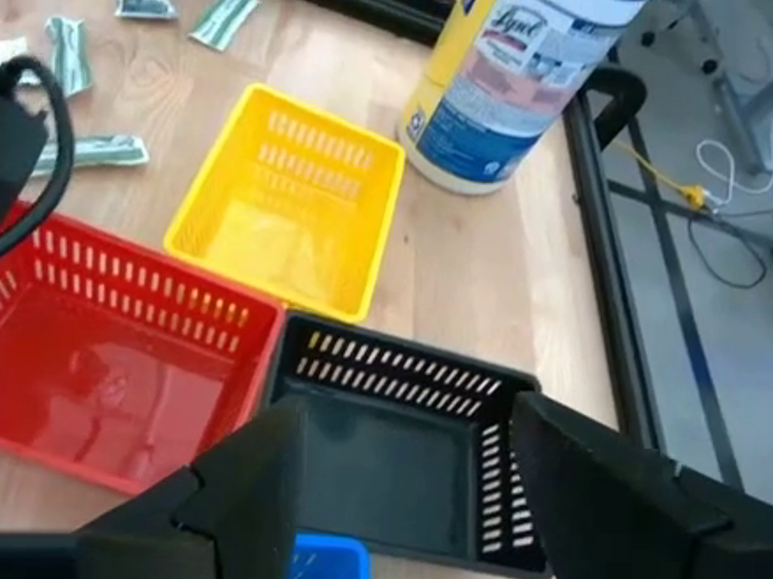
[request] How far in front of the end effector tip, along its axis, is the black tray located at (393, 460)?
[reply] 0.186 metres
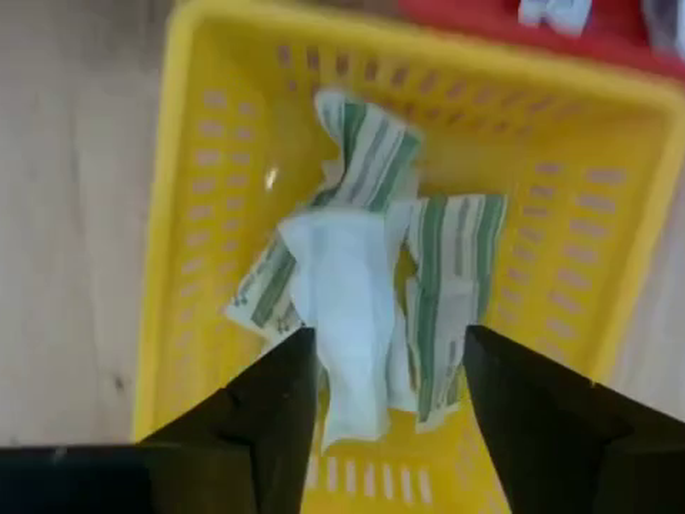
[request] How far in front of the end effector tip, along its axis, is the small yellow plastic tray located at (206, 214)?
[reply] 0.018 metres
